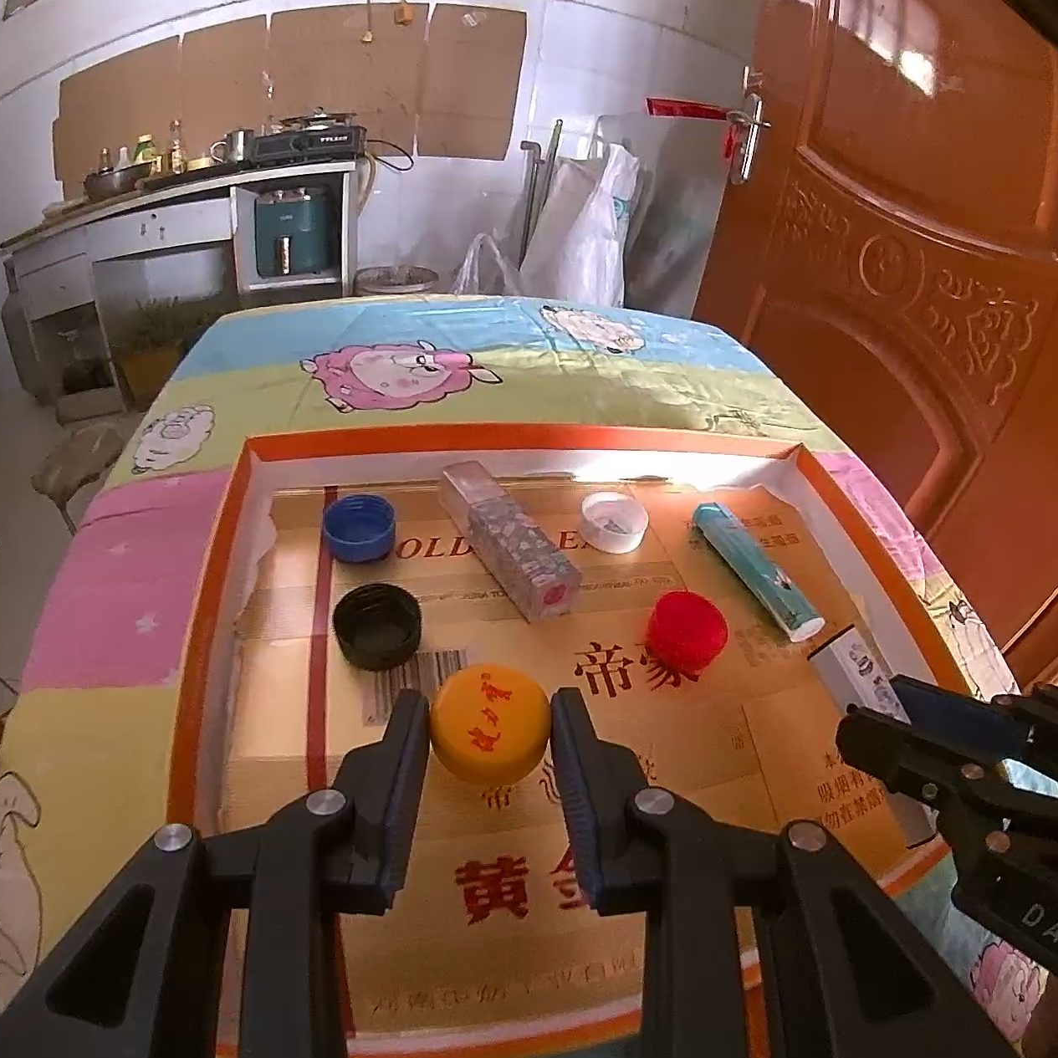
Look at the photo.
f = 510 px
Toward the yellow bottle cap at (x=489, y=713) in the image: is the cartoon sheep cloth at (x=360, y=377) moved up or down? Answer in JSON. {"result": "down"}
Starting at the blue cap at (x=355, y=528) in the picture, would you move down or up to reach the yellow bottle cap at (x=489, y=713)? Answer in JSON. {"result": "down"}
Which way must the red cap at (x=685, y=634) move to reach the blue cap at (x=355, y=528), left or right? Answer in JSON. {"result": "left"}
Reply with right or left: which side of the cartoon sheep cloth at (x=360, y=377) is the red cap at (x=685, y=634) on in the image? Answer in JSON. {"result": "right"}
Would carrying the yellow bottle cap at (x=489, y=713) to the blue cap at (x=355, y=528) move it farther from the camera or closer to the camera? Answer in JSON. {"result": "farther"}
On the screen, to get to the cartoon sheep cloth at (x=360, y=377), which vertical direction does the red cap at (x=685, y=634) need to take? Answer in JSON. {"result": "up"}
